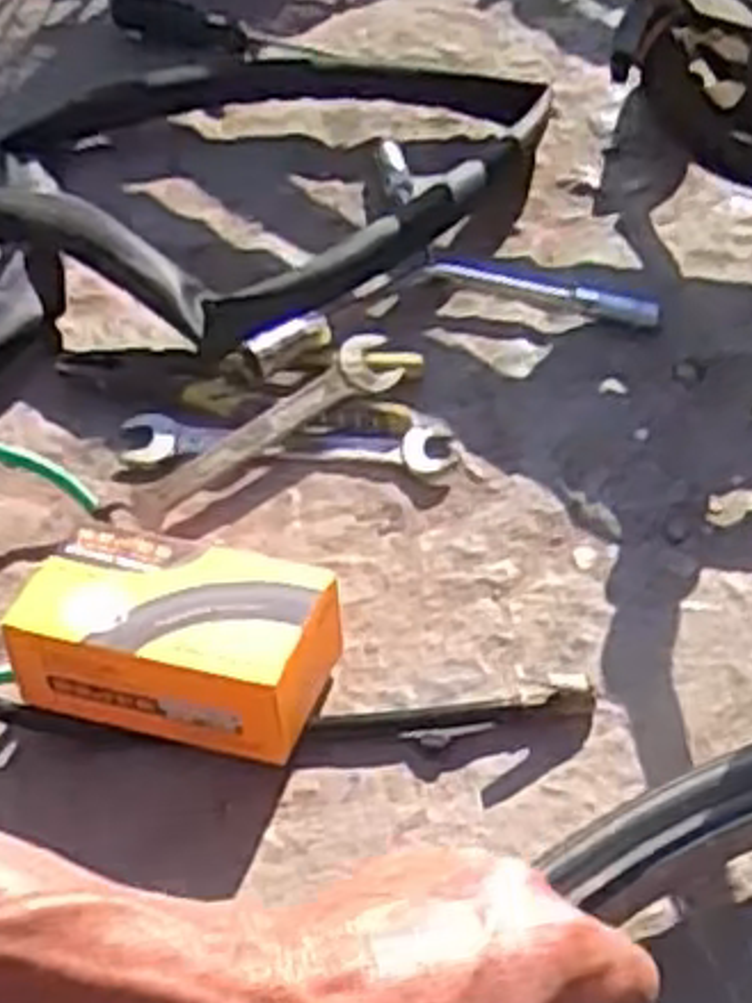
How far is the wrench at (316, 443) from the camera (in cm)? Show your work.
Edges: (120, 439), (458, 452)
Real size across the view ≈ 17.9 cm
Apparent size = √((458 - 120)² + (452 - 439)²) = 338 px
Focal length ≈ 1370 px
Depth = focal length × real size / apparent size = 1370 × 17.9 / 338 = 72.6 cm
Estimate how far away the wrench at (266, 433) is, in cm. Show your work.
Edges: (130, 518), (408, 352)
Real size across the view ≈ 16.9 cm
Apparent size = √((408 - 130)² + (518 - 352)²) = 324 px
Depth = focal length × real size / apparent size = 1370 × 16.9 / 324 = 71.5 cm
